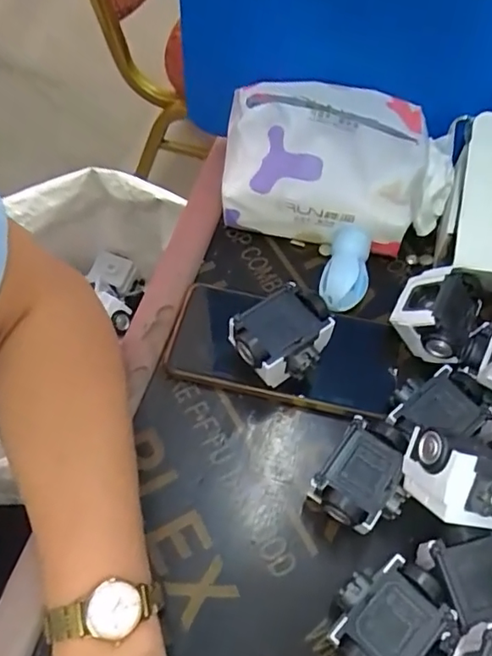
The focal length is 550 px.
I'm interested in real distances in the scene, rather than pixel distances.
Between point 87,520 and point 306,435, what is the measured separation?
0.149 meters

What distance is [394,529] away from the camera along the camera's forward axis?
33.6cm

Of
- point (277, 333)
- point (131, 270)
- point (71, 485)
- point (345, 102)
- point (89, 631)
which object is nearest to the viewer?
point (89, 631)

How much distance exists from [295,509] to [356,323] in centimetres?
14.4

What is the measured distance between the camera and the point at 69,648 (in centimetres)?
27.0

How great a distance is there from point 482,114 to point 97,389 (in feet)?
1.062

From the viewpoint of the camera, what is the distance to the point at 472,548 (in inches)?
11.53

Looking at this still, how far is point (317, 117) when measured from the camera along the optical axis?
1.260 feet

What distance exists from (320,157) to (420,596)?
0.952ft

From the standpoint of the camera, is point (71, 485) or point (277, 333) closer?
point (71, 485)

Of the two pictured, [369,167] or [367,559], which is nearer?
[367,559]

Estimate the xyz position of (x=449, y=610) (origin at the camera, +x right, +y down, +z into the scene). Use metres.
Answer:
(0.106, 0.148, 0.274)

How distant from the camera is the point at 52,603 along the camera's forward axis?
0.282 meters

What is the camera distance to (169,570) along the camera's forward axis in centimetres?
32.2

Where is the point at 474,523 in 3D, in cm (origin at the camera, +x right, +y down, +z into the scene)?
(12.3, 10.5, 28.4)

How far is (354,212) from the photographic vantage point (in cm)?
41.1

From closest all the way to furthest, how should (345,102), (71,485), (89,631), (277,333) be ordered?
1. (89,631)
2. (71,485)
3. (277,333)
4. (345,102)

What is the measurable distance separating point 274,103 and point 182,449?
9.70 inches

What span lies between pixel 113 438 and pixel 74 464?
0.081 ft

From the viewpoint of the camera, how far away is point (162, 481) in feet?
1.145

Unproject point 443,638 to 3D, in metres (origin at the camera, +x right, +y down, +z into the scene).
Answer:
(0.101, 0.160, 0.270)

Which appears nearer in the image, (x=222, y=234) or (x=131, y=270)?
(x=222, y=234)

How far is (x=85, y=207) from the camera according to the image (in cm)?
61.1
